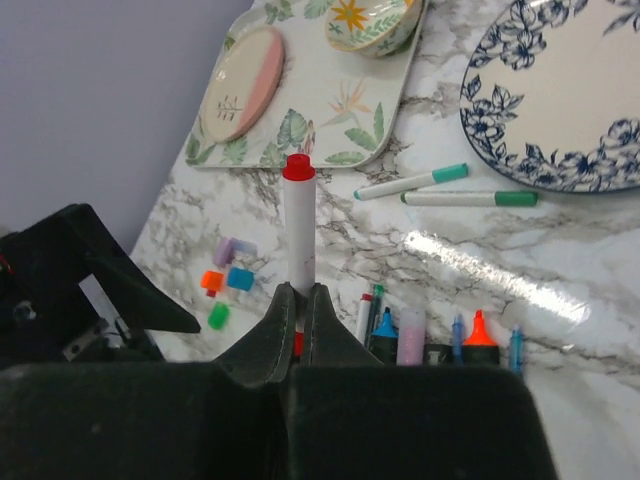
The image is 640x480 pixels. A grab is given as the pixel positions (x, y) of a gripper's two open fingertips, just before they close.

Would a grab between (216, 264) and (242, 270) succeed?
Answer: No

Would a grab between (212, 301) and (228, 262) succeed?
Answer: Yes

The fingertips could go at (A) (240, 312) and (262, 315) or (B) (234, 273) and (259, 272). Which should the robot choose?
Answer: B

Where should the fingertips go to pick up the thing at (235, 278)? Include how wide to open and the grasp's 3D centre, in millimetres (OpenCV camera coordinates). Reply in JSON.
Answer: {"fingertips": [[242, 298], [251, 262]], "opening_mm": 47, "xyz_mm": [-99, 50, 514]}

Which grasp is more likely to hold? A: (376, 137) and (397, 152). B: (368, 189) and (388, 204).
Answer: A

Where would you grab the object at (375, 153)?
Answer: [[375, 144], [392, 155]]

